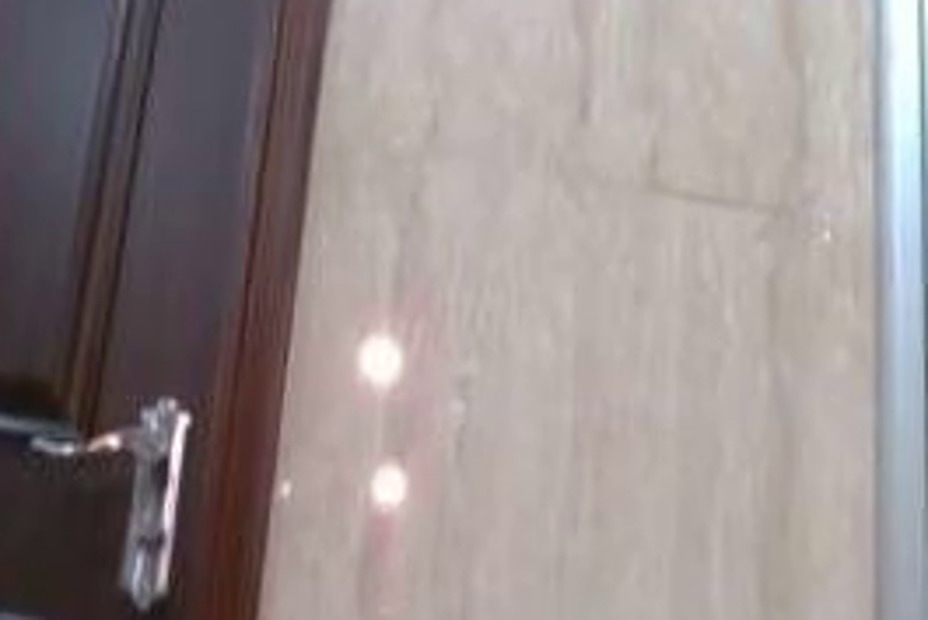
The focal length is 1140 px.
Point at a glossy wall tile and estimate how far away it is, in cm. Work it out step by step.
Position in the image: (569, 593)
Endpoints: (298, 285), (868, 291)
Span in the image = √((868 − 298)² + (291 − 285)²) = 570 px
Physical span ≈ 51.1 cm
Distance from the camera = focal length × physical span / span in the image = 1140 × 51.1 / 570 = 102.2 cm
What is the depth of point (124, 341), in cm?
108.9
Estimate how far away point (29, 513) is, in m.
1.047
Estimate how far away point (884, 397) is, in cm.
98.0
